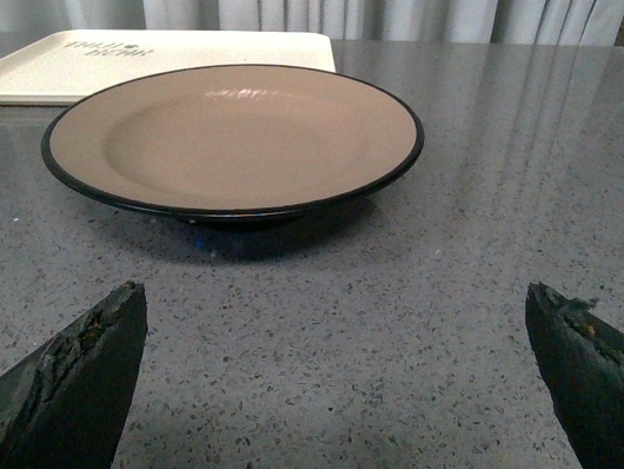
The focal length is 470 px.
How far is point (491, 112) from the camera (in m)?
0.44
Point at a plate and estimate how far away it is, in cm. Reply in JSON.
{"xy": [234, 139], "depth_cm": 32.5}
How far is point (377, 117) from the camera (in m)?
0.31
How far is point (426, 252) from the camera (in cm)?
25.0
